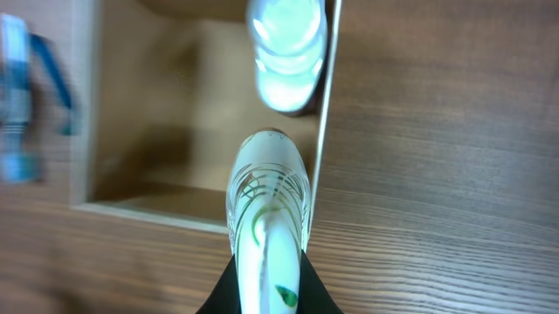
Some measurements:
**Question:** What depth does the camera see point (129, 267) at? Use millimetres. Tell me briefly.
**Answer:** The camera sees point (129, 267) at a depth of 339 millimetres.

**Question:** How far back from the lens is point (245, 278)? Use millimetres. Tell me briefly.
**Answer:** The picture puts point (245, 278) at a depth of 68 millimetres.

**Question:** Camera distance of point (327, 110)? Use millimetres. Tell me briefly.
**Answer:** The distance between the lens and point (327, 110) is 297 millimetres.

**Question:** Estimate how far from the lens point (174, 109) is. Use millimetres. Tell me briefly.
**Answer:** Measured from the camera, point (174, 109) is 310 millimetres away.

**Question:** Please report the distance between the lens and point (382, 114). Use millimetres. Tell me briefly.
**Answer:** Point (382, 114) appears at a camera distance of 292 millimetres.

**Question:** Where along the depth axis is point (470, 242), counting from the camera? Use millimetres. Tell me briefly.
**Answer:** Point (470, 242) sits 299 millimetres from the camera.

